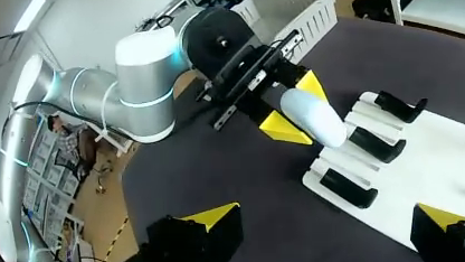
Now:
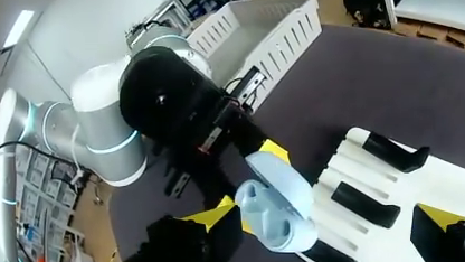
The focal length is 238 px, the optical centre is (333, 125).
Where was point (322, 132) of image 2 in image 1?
[338, 95]
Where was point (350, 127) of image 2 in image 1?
[363, 91]
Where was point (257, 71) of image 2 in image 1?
[297, 33]
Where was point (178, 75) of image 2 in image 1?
[235, 26]
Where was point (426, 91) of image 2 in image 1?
[426, 66]
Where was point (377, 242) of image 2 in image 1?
[387, 177]
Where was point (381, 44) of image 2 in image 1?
[392, 32]
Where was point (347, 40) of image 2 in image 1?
[361, 29]
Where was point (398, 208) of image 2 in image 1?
[404, 142]
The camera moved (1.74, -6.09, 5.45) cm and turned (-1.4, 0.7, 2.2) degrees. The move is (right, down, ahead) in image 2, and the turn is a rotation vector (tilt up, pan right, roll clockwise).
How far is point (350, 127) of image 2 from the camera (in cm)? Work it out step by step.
In image 1: (363, 91)
Lens distortion: small
With the camera's turn undone = (363, 91) rotated by (1.4, -0.7, -2.2) degrees = (359, 84)
Shift in y = 84 - 127 = -43 px
Pixels from centre = 84 - 125 = -41 px
Depth = (focal length × move down - pixels from centre × move ahead) / shift = (238 × (-6.09) - (-41) × 5.45) / (-43) = (-1449.42 - (-223.45)) / (-43) = -1225.97 / (-43) = 28.5 cm
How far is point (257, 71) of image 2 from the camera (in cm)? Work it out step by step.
In image 1: (297, 33)
Lens distortion: too large to triangulate
Estimated depth ≈ 18.5 cm
